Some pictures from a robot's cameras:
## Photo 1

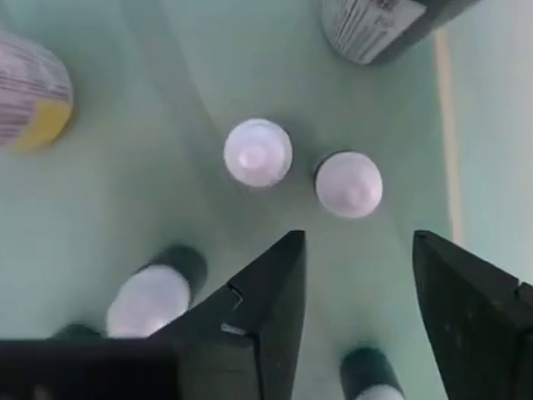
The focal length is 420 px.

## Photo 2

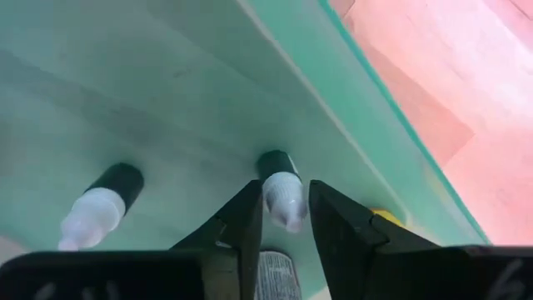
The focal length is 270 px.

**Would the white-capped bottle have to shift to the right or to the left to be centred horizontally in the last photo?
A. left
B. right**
B.

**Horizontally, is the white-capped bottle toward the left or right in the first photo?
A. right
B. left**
A.

